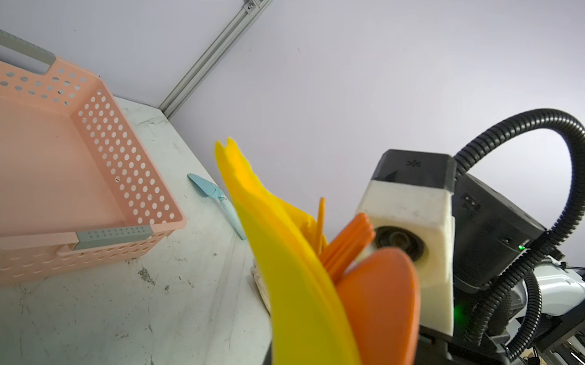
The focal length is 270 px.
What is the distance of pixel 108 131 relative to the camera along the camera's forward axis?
0.44 m

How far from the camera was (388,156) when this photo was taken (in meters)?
0.11

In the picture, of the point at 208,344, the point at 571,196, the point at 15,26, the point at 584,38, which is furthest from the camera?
the point at 584,38

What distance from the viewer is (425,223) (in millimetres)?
84

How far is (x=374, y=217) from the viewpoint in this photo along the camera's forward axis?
0.09 metres

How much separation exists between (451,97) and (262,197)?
2.355 feet

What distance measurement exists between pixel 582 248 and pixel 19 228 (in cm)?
100.5

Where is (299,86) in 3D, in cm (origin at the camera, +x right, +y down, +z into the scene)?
(2.1, -24.1, 73.4)

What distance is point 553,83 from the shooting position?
584 millimetres

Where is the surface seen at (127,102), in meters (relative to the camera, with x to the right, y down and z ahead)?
(-0.384, -0.176, 0.658)

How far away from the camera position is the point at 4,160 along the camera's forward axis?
337 mm

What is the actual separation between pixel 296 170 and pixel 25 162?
524 millimetres

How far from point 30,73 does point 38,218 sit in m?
0.20

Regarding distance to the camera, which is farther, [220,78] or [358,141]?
[220,78]

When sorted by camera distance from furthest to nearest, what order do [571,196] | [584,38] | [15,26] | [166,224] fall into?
1. [584,38]
2. [15,26]
3. [166,224]
4. [571,196]

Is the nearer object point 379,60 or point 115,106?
point 115,106

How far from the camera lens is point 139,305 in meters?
0.35

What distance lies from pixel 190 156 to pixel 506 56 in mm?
797

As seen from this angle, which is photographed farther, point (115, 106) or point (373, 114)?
point (373, 114)

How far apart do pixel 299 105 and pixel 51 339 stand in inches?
24.78

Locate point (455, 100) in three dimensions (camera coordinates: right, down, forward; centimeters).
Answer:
(39.7, -18.6, 63.9)

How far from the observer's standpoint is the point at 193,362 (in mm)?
348

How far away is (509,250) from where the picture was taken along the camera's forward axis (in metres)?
0.15
